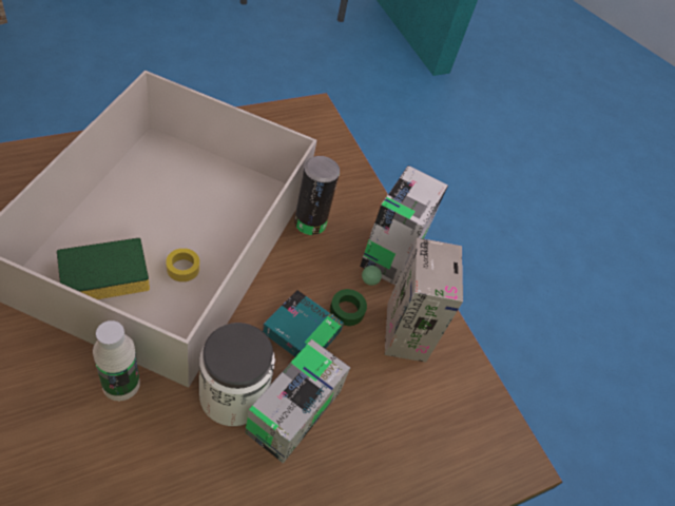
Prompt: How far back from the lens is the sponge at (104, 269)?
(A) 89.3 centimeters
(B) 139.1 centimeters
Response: A

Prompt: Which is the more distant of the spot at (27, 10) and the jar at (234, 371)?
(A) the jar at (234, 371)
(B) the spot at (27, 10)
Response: B

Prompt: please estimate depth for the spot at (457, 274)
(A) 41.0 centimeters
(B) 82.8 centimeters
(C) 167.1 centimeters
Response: B

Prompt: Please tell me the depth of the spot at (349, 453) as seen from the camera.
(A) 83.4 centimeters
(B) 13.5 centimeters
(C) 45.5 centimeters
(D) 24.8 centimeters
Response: A

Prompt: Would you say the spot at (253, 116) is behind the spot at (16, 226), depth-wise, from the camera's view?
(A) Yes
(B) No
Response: A

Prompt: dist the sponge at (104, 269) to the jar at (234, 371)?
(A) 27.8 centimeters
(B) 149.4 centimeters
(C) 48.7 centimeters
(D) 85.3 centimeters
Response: A

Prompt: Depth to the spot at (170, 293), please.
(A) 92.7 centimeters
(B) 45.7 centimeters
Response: A

